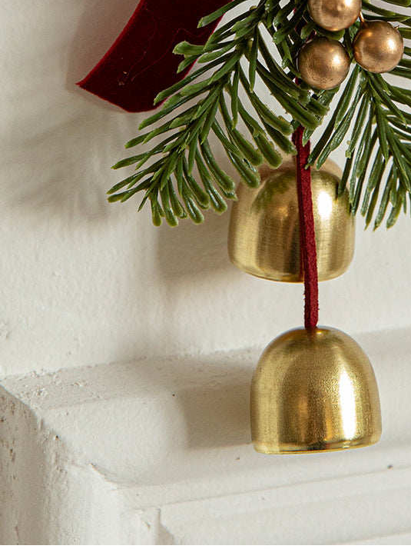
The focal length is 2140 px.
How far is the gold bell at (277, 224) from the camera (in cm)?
66.4
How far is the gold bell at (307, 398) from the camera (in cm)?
65.7
